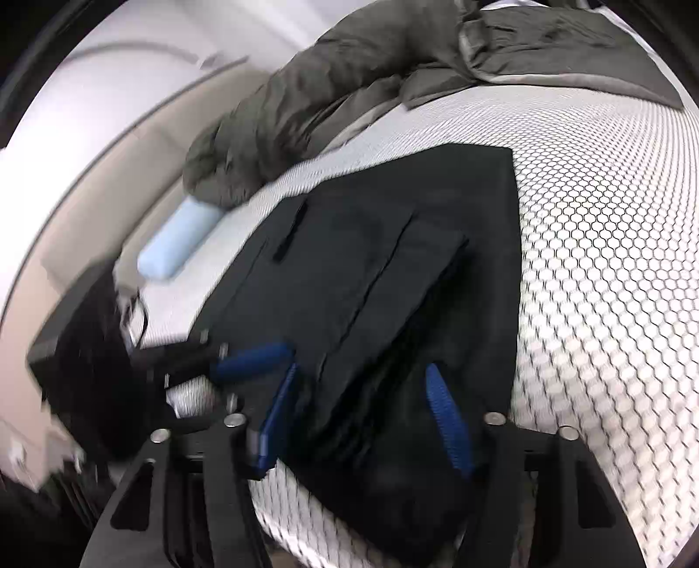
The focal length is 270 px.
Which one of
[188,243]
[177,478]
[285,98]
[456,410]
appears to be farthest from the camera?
[188,243]

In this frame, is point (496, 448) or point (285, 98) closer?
point (496, 448)

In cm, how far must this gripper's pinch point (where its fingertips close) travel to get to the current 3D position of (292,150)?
73.0

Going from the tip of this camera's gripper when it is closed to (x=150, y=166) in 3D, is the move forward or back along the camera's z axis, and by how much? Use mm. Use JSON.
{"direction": "forward", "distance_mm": 860}

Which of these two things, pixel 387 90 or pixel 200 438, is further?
pixel 387 90

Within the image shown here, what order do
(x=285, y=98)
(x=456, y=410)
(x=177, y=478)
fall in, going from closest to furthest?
(x=177, y=478) < (x=456, y=410) < (x=285, y=98)

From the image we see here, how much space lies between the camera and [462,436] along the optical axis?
65 mm

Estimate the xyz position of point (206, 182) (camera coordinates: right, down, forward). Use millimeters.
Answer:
(-541, -414, 787)

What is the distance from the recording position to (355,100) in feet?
1.837

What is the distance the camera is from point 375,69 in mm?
539

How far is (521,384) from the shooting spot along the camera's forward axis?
11.7 centimetres

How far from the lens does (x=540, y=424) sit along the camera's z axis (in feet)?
0.326

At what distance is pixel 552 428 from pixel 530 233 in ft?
0.449

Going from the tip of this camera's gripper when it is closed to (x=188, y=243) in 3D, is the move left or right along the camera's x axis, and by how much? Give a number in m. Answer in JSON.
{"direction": "left", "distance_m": 0.590}

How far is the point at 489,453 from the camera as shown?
0.057 meters

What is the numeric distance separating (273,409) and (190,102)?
187.1 centimetres

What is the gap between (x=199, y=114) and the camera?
3.711 ft

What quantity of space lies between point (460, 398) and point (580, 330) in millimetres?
97

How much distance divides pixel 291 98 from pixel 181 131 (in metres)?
1.065

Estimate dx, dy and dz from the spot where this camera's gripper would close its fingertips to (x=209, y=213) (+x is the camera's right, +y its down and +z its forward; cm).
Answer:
(-53.0, -33.6, 69.3)

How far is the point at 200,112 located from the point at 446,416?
1.856 m

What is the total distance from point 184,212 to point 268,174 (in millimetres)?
391

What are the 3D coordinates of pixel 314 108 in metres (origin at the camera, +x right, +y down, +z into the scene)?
(-0.117, -0.519, 0.594)

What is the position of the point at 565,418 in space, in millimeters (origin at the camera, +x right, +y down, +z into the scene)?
(104, 60, 93)

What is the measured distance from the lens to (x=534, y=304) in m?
0.137

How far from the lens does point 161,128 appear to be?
0.975 meters
